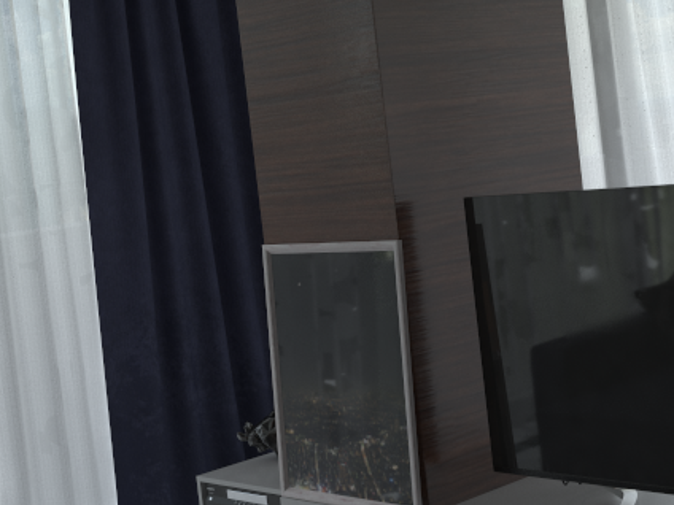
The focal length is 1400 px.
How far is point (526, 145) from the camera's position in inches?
155

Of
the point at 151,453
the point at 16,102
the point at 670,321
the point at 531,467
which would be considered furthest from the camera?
the point at 151,453

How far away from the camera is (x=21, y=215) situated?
471cm

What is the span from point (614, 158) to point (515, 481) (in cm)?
145

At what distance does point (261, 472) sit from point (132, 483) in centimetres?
95

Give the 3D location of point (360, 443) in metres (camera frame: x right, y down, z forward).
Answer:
(0.06, 0.50, 3.71)

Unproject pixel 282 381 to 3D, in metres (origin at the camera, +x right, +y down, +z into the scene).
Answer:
(-0.15, 0.36, 3.90)

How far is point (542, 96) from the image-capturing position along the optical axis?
4.00m

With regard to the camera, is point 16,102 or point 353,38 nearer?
point 353,38

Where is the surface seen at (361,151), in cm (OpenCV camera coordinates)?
(6, -26, 361)

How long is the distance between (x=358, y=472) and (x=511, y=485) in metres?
0.42

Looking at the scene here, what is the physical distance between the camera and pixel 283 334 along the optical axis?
388cm

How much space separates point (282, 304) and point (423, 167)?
0.57 meters

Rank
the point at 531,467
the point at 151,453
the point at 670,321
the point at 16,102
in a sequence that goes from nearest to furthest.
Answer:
the point at 670,321 < the point at 531,467 < the point at 16,102 < the point at 151,453

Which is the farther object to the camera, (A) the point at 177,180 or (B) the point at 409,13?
(A) the point at 177,180

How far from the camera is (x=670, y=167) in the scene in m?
4.73

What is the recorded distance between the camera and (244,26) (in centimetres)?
384

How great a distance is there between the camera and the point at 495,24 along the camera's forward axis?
3854mm

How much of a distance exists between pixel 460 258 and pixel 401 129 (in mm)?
391

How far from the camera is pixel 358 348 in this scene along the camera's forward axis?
3.68 meters

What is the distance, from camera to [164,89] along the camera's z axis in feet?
16.9

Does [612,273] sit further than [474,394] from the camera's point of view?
No

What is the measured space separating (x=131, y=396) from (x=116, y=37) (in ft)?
4.24
